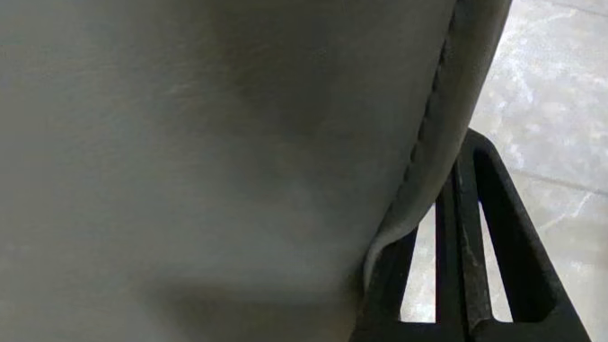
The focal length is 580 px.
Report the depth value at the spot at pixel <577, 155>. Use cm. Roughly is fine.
103
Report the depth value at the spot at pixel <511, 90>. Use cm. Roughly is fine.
113
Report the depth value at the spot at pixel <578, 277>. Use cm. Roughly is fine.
86
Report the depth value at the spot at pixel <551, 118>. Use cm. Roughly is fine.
109
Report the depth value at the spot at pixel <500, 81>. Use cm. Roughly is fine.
114
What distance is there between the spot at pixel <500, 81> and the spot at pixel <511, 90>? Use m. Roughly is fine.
0.03
